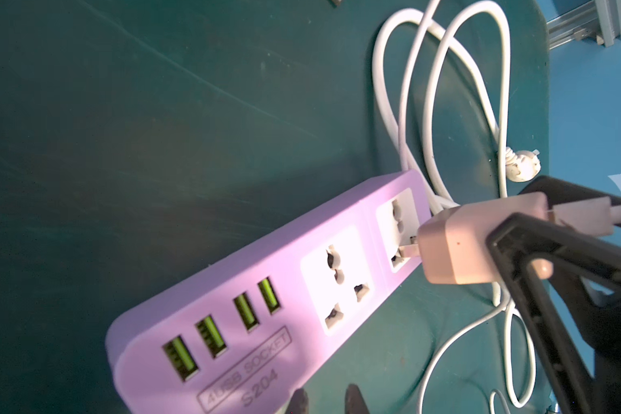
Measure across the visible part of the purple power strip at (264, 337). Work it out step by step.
Physical size: about 12.2 cm
Edge pixels: (131, 410), (407, 259)
Size in pixels = sqrt((407 - 131)^2 + (410 - 259)^2) = 315 px
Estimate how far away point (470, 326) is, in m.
0.267
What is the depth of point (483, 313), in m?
0.290
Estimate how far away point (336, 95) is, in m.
0.152
